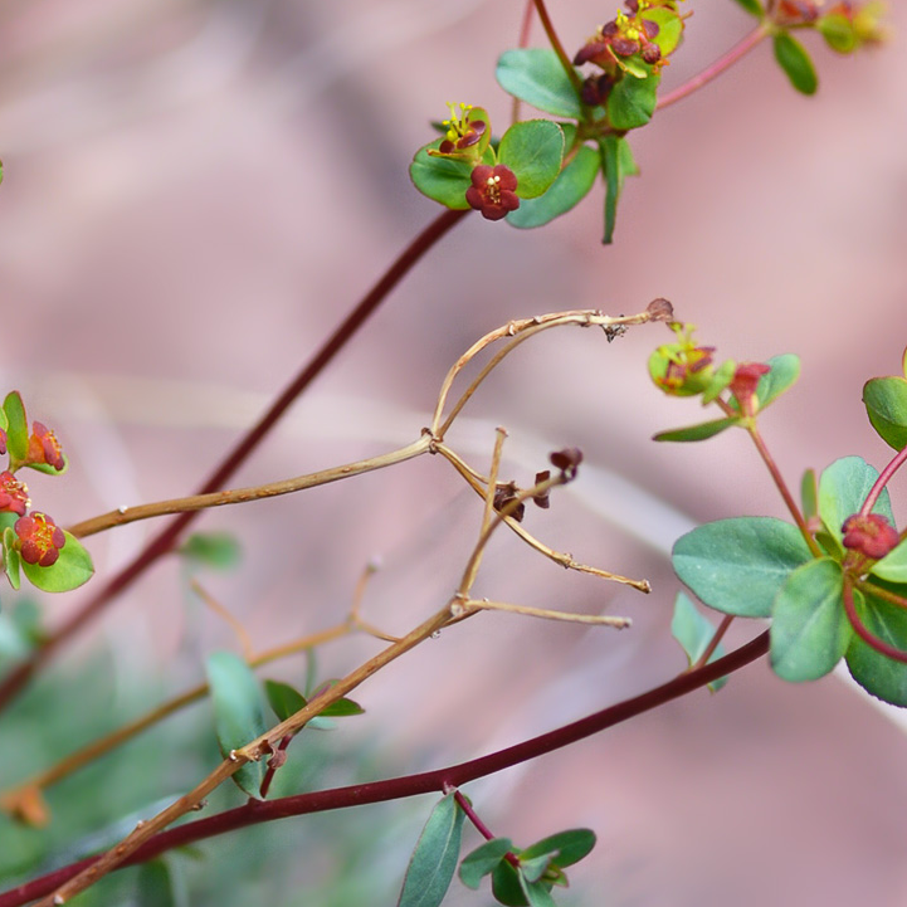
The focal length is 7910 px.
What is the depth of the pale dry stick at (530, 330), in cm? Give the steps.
Edge pixels: (428, 427), (671, 302)
Actual span ≈ 2.3 cm
Span in pixels = √((671 − 428)² + (427 − 302)²) = 273 px
Distance = focal length × actual span / span in pixels = 7910 × 2.3 / 273 = 66.6 cm
